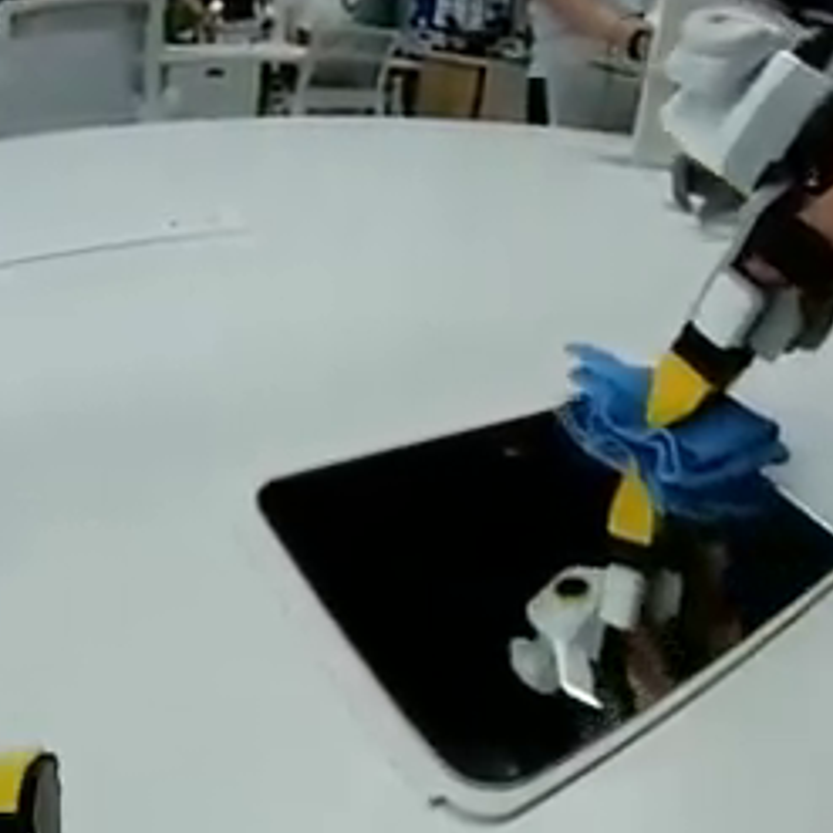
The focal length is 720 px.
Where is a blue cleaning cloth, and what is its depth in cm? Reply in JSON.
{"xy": [706, 463], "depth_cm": 32.0}
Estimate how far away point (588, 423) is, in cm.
36.7
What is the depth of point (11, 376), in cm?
34.4
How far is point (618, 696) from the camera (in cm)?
23.3
